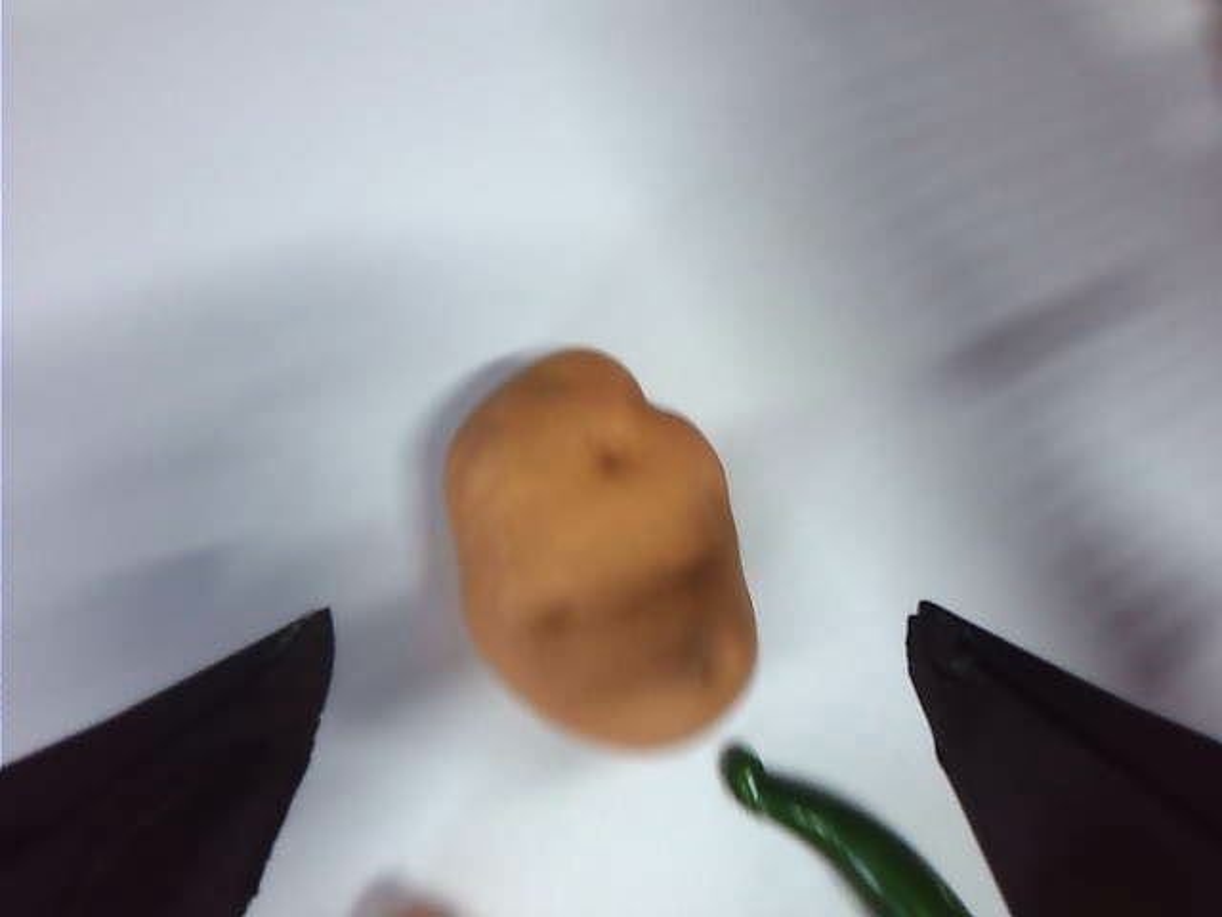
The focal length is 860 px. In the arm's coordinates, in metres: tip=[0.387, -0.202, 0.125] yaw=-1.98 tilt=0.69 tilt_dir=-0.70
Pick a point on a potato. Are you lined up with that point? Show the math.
Potato: at (598, 545)
Where the gripper would land, going straight down: (573, 658)
Offset right in the image ≈ 0.004 m
Offset up in the image ≈ 0.023 m
Image right, in the arm's axes = (cos(yaw), sin(yaw)) = (cos(-1.98), sin(-1.98)) = (-0.398, -0.917)
Image up, in the arm's axes = (-sin(yaw), cos(yaw)) = (0.917, -0.398)
Move = offset right × image right + offset up × image up = 0.004 × (-0.398, -0.917) + 0.023 × (0.917, -0.398) = (0.019, -0.013) m
Goal = tip + move = (0.387, -0.202) + (0.019, -0.013) = (0.406, -0.215) m
Length of the move = √(0.019² + (-0.013)²) = 0.023 m
Lined up (within 0.02 m)? 0.023 ≥ 0.02, so no
